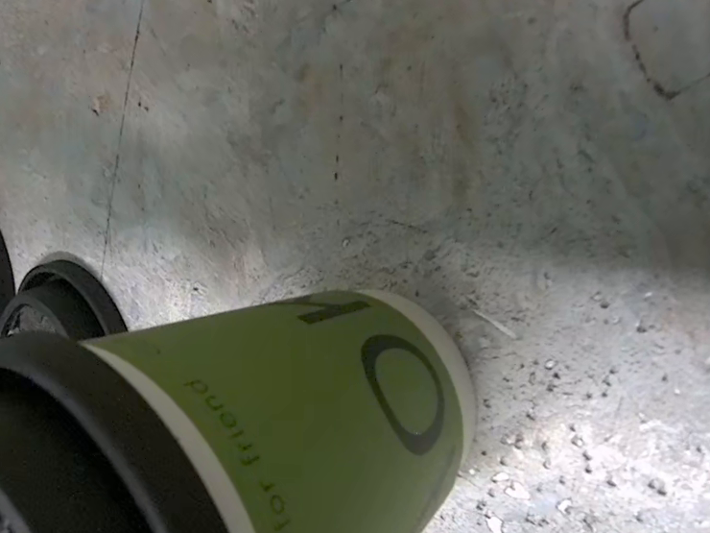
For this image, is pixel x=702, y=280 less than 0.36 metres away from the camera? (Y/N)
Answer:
Y.
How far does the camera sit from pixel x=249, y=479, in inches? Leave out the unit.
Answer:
3.8
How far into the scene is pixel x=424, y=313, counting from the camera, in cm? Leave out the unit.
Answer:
17.4
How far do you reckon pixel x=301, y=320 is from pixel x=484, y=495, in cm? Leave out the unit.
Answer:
7.8
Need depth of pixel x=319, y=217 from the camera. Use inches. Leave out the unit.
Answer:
7.7
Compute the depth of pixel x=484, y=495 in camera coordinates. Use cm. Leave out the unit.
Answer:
18.0
